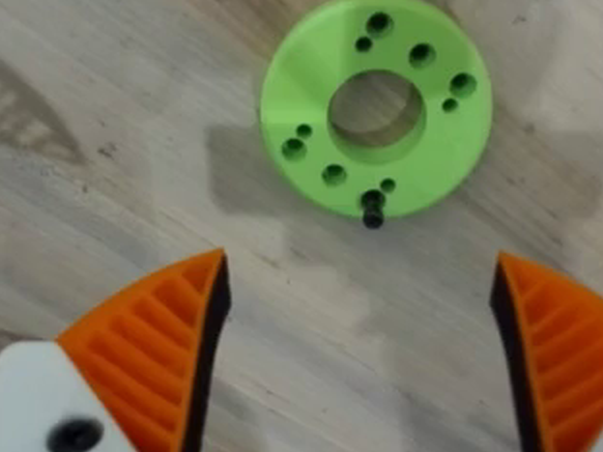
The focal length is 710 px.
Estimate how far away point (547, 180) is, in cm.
30.1
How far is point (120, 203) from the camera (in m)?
0.31
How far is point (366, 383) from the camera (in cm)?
35.4
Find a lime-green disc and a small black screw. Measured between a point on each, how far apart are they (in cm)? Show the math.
Lime-green disc: pixel (377, 29), depth: about 25.7 cm
Small black screw: pixel (76, 433), depth: about 12.1 cm
Offset in the image plane: about 12.6 cm
Depth offset = 25.7 - 12.1 = 13.6 cm
Total distance = sqrt(offset in the image plane^2 + depth offset^2) = sqrt(12.6^2 + 13.6^2) = 18.5 cm
